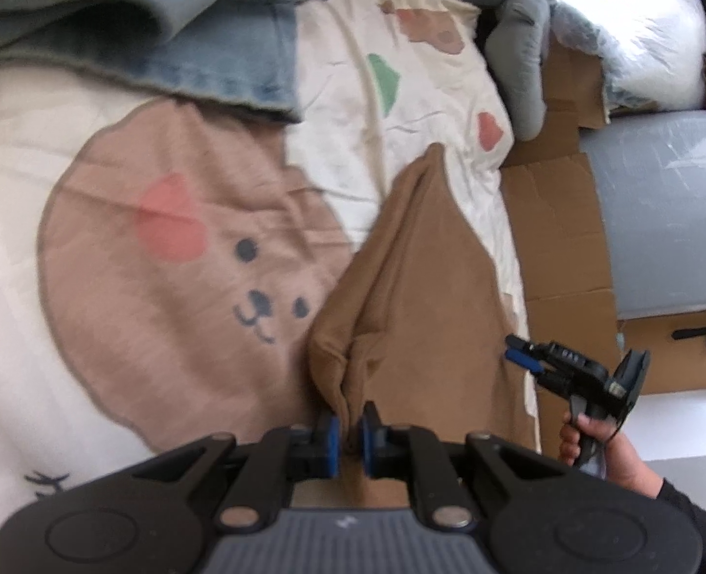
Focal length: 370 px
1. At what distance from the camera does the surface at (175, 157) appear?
13.7cm
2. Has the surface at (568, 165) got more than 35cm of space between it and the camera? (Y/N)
Y
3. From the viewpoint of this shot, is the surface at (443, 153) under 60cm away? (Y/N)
Y
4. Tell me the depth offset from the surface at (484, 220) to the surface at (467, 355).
-14.4cm
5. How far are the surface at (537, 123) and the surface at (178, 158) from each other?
67.8cm
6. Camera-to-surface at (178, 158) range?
13.9cm
